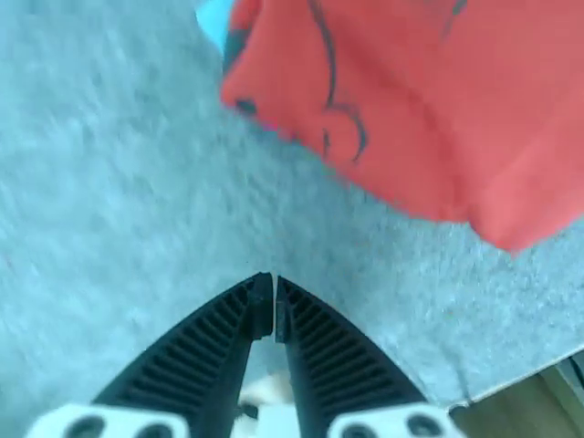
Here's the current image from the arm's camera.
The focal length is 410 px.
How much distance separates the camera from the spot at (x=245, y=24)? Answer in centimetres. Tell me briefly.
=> From where the picture was taken, the spot at (x=245, y=24) is about 15.8 cm away.
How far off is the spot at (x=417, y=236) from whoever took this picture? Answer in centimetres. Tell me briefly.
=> The spot at (x=417, y=236) is at a depth of 22.6 cm.
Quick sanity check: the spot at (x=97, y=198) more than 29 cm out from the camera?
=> No.
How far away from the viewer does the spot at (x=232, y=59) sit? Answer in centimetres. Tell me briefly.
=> Relative to the camera, the spot at (x=232, y=59) sits at a depth of 15.9 cm.
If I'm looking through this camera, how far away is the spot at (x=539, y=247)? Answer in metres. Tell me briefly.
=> The estimated depth of the spot at (x=539, y=247) from the camera is 0.227 m.
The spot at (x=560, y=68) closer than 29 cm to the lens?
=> Yes.
